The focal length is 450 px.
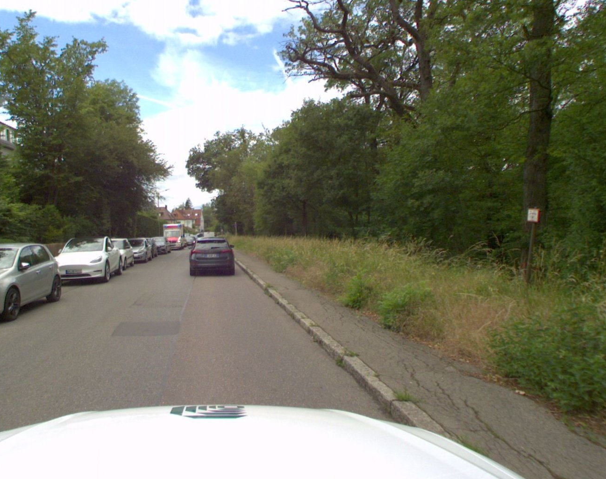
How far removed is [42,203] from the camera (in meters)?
22.3

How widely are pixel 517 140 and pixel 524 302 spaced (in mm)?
14978

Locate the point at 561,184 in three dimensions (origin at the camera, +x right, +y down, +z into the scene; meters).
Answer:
(7.00, -1.56, 14.88)

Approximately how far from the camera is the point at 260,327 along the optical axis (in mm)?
7495

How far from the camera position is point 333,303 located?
949cm

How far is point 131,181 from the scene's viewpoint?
2993 centimetres

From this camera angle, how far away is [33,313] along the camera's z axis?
8.30 meters

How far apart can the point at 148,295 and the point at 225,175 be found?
179 ft

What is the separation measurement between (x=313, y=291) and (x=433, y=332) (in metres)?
5.07

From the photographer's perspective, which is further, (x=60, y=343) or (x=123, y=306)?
(x=123, y=306)

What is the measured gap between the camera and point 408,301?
272 inches

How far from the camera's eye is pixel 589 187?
1079cm

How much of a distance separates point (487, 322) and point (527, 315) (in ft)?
3.73

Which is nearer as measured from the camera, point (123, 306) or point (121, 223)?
point (123, 306)

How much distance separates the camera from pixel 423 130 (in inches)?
617

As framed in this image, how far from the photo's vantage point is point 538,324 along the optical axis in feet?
15.7

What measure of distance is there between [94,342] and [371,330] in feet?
13.4

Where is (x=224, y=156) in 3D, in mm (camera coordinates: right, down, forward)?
(-11754, -11771, 64426)

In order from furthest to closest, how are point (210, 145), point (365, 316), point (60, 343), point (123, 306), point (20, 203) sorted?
point (210, 145) → point (20, 203) → point (123, 306) → point (365, 316) → point (60, 343)

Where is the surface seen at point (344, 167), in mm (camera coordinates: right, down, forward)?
(1659, -3423, 22588)

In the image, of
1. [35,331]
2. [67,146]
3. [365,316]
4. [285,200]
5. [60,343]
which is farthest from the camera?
[285,200]

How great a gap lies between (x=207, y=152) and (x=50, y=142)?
53949mm
